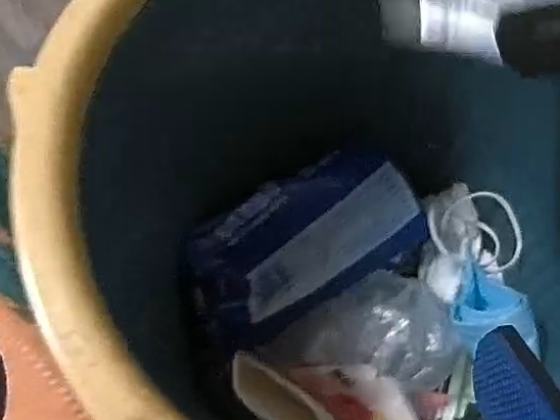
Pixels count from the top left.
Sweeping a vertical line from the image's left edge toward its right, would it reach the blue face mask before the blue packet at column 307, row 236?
No
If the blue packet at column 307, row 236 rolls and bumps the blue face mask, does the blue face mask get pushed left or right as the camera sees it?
Right
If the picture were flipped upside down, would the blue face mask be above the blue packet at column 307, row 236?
Yes
